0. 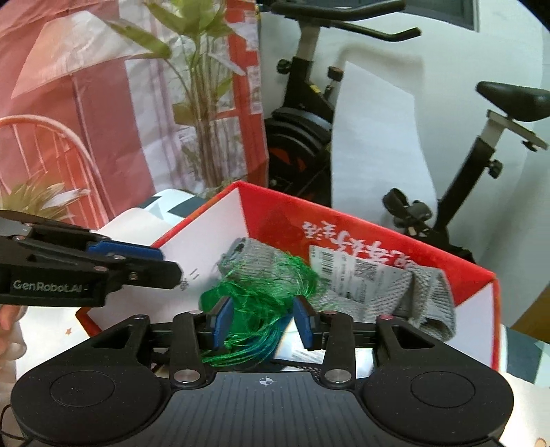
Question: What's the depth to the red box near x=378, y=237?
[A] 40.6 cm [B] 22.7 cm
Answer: B

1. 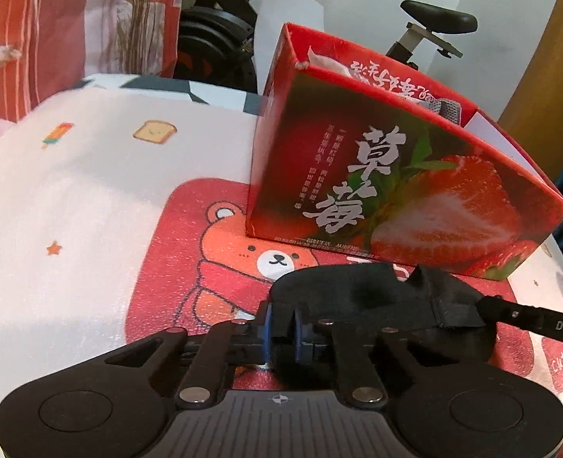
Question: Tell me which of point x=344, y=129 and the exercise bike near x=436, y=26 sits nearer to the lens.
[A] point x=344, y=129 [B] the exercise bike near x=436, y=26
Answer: A

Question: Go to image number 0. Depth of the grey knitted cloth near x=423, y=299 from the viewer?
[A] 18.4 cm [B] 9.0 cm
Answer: A

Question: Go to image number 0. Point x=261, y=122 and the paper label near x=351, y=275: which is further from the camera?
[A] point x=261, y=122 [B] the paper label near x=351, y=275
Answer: A

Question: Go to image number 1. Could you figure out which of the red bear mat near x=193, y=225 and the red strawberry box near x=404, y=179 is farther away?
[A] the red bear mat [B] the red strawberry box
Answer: A

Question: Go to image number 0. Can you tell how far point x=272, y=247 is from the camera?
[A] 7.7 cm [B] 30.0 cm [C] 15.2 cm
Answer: B

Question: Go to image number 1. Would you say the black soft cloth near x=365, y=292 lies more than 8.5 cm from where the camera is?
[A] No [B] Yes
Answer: B

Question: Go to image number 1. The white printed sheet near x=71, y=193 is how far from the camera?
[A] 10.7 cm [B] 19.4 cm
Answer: B

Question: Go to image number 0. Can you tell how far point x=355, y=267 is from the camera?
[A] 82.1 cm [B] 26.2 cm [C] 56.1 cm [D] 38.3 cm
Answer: B

